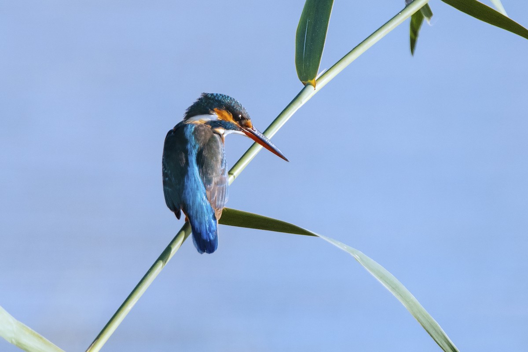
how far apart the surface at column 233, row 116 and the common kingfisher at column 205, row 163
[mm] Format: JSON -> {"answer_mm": 80}
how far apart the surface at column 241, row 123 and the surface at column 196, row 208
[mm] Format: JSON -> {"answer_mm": 125}
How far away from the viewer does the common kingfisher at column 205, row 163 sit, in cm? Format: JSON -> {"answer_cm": 61.4}
